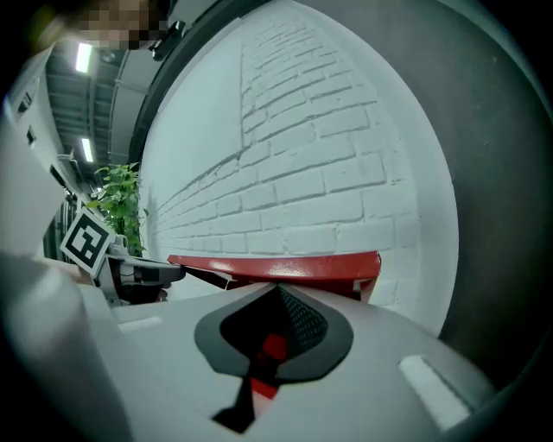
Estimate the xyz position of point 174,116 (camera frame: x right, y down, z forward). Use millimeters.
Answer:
(-894, -902, 770)

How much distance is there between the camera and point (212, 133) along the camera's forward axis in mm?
444

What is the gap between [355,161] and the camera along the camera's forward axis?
220mm

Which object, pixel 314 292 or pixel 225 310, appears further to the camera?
pixel 314 292

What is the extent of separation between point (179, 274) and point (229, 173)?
1.049ft

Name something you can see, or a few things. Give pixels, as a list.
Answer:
- lid (284, 266)

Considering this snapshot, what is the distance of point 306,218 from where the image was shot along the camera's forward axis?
276mm

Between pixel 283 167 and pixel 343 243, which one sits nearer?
pixel 343 243

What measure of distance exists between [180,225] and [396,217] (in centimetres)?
85.0

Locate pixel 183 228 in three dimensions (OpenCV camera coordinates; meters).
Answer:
(-0.481, 0.043, 0.586)

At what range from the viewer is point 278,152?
0.304 meters

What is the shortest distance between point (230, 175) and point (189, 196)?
297 millimetres

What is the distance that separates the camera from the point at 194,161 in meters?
0.511

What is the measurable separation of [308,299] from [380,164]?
262mm

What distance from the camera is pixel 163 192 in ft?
2.521

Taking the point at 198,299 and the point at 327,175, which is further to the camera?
the point at 327,175

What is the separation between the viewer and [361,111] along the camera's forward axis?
0.200 m

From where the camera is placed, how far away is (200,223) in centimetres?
49.1
